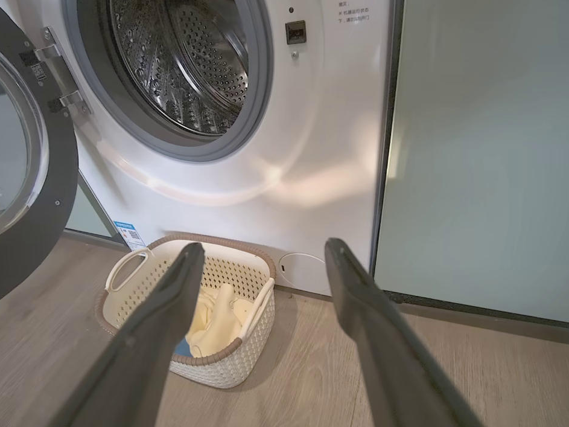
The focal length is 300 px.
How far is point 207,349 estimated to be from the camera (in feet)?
1.457

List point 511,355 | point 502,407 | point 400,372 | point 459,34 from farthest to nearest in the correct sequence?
point 511,355
point 502,407
point 459,34
point 400,372

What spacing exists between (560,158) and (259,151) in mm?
351

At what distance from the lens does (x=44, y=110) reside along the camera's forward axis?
1.429 feet

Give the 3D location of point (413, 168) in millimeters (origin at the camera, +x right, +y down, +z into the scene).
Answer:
(155, -55, 365)

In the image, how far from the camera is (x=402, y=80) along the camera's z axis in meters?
0.307

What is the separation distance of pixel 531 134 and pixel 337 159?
19.9cm

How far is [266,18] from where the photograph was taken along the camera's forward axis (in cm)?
32.3

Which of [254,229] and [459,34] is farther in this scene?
[254,229]

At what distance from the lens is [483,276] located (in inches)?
17.28

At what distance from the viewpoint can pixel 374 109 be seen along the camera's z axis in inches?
13.14

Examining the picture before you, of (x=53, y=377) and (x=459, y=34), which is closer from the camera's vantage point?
(x=459, y=34)

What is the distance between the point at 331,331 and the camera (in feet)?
1.841

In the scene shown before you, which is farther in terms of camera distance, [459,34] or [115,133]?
[115,133]

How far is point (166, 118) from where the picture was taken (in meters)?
0.527

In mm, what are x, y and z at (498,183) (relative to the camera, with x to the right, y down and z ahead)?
(243, -34, 345)

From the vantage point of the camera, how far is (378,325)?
7.3 centimetres

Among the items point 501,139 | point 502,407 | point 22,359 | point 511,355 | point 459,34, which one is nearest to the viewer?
point 459,34

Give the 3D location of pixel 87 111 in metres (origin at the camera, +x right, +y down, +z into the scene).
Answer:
(-0.353, -0.183, 0.501)

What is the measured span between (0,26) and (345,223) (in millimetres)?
568

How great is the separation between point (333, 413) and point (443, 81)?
1.543 ft

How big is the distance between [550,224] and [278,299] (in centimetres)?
45.8

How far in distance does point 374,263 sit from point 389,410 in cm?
45.3
